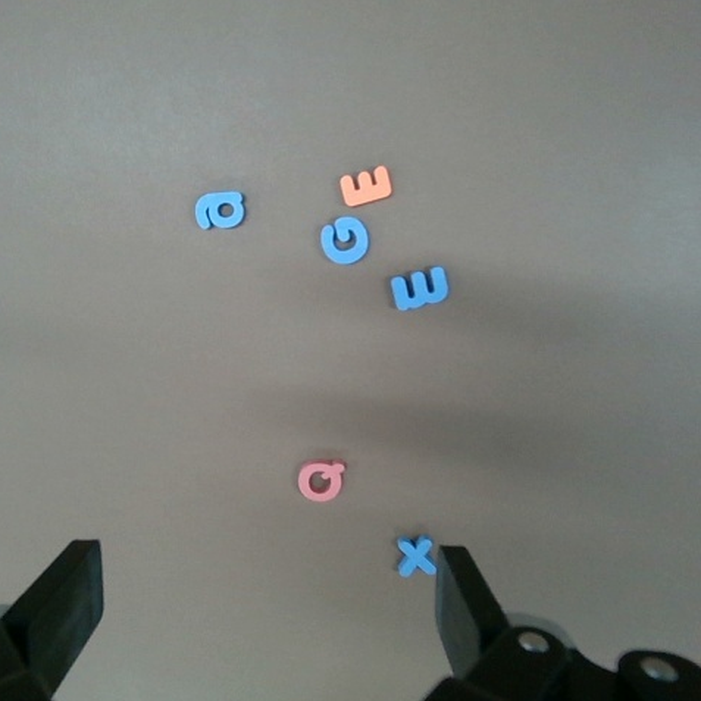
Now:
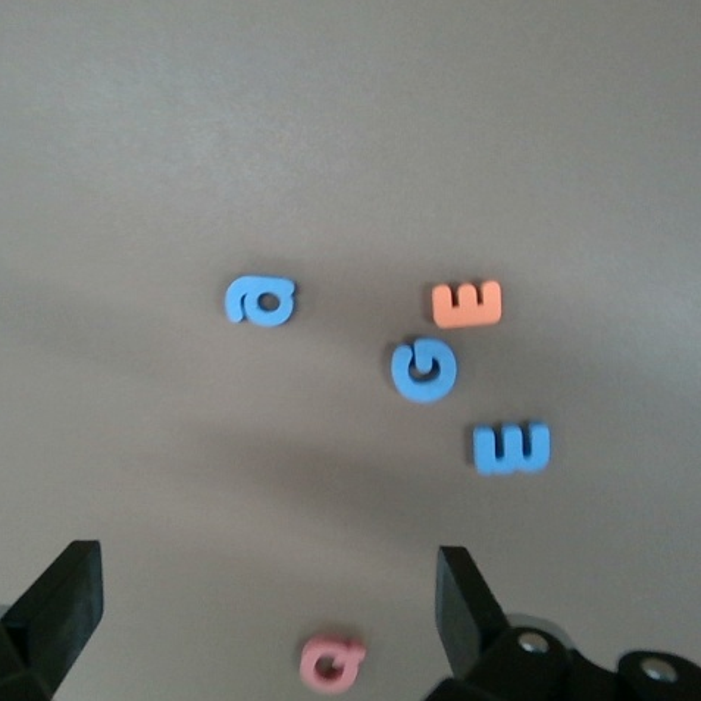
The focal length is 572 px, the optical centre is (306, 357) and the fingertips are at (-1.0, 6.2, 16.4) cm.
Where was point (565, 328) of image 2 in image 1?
[440, 191]
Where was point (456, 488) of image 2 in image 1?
[385, 325]
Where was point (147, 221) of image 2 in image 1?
[131, 168]
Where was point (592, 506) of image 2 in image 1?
[488, 322]
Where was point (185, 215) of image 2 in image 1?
[157, 158]
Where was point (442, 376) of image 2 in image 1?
[358, 242]
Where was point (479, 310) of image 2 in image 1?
[375, 189]
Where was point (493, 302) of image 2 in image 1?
[383, 181]
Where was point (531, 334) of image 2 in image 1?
[416, 201]
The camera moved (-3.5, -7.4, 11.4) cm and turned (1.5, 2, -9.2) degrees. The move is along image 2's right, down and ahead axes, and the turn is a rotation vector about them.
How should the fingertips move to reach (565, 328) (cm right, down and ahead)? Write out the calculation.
In image 1: (440, 191)
Lens distortion: small
Without the rotation = (440, 191) rotated by (-1.5, -2, 9.2) degrees = (442, 230)
Parallax in x = 442 - 565 = -123 px
Pixels from centre = 442 - 306 = 136 px
Depth = (focal length · move right - pixels from centre · move ahead) / parallax = (572 · (-3.5) - 136 · 11.4) / (-123) = (-2002 - 1550.4) / (-123) = -3552.4 / (-123) = 28.9 cm
Right of the camera = (x - centre x) · depth / focal length = (565 - 306) · 28.9 / 572 = 13.1 cm
Down from the camera = (y - centre y) · depth / focal length = (328 - 357) · 28.9 / 572 = -1.5 cm
Offset = (right, down, depth) - fingertips = (13.1, -1.5, 28.9) - (-1.0, 6.2, 16.4) = (14.1, -7.7, 12.5) cm
Is that point where the fingertips would close? no
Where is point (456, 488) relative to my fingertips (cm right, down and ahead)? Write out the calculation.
In image 1: (385, 325)
Lens distortion: small
Without the rotation = (385, 325) rotated by (-1.5, -2, 9.2) degrees = (368, 351)
Parallax in y = 351 - 488 = -137 px
Pixels from centre = 351 - 357 = -6 px
Depth = (focal length · move down - pixels from centre · move ahead) / parallax = (572 · (-7.4) - (-6) · 11.4) / (-137) = (-4232.8 - (-68.4)) / (-137) = -4164.4 / (-137) = 30.4 cm
Right of the camera = (x - centre x) · depth / focal length = (456 - 306) · 30.4 / 572 = 8.0 cm
Down from the camera = (y - centre y) · depth / focal length = (488 - 357) · 30.4 / 572 = 7.0 cm
Offset = (right, down, depth) - fingertips = (8.0, 7.0, 30.4) - (-1.0, 6.2, 16.4) = (9.0, 0.8, 14.0) cm
Is that point where the fingertips would close? no
